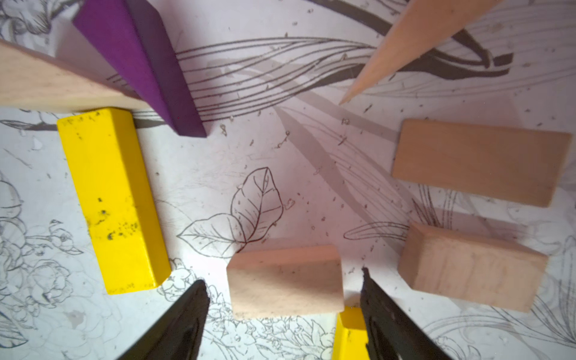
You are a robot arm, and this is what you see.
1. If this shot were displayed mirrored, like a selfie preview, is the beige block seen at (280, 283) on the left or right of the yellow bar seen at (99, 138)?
Left
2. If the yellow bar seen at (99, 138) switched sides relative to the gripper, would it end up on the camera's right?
Yes
